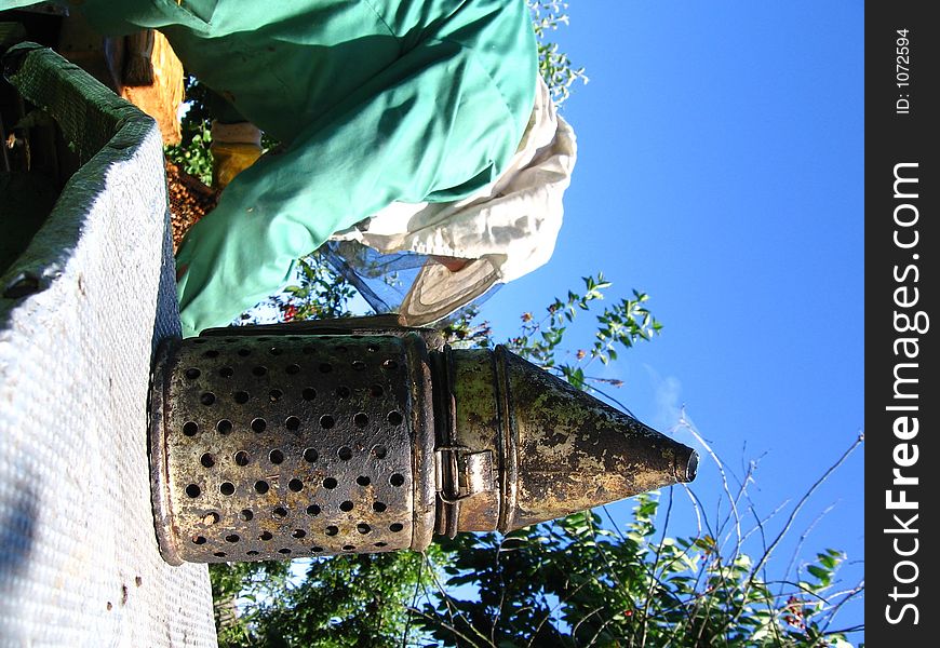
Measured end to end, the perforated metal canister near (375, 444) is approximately 23cm.
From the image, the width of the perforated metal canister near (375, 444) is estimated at 10cm.
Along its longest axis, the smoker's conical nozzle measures 11cm.
